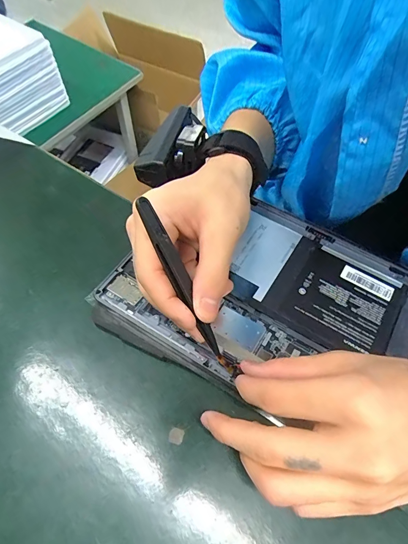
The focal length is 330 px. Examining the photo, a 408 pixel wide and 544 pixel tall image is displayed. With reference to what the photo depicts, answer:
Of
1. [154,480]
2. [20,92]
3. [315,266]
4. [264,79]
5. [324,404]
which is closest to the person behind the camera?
[324,404]

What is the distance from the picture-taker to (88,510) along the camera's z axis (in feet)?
0.653

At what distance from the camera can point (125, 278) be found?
27.4 centimetres

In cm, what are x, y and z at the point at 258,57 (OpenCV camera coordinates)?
(4.9, -18.9, 31.6)

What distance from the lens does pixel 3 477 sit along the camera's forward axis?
206 millimetres

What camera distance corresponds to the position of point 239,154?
10.36 inches

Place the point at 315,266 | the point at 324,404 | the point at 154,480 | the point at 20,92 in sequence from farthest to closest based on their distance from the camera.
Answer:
the point at 20,92 → the point at 315,266 → the point at 154,480 → the point at 324,404

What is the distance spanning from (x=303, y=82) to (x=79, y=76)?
0.698 m

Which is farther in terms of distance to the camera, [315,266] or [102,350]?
[315,266]

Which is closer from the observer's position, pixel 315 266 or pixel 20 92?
pixel 315 266

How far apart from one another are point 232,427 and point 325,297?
14.0cm

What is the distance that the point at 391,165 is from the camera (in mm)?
231

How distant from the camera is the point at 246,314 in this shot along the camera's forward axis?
26.2cm

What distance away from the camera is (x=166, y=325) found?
0.253 m

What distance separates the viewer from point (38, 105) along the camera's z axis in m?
0.715

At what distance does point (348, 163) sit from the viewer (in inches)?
9.44

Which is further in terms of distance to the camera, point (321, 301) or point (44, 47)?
point (44, 47)

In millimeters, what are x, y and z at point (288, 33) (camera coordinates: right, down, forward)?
(59, -165, 249)

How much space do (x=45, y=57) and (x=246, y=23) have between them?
52.3 cm

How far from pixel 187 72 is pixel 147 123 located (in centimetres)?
32.2

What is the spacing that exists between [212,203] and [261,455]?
0.152 meters

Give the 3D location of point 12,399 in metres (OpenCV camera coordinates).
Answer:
(-0.141, 0.094, 0.235)

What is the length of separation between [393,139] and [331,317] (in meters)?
0.128
